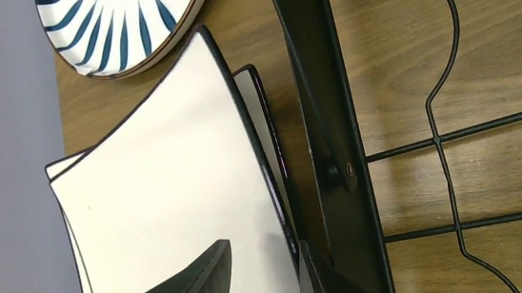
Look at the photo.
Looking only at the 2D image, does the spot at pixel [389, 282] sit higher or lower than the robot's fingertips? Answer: Lower.
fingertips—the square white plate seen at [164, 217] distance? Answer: 11.5 centimetres.
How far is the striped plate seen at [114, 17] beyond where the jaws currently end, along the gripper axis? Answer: 19.9 centimetres.
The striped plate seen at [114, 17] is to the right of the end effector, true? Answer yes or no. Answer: No.
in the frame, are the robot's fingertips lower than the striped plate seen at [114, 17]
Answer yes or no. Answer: Yes.
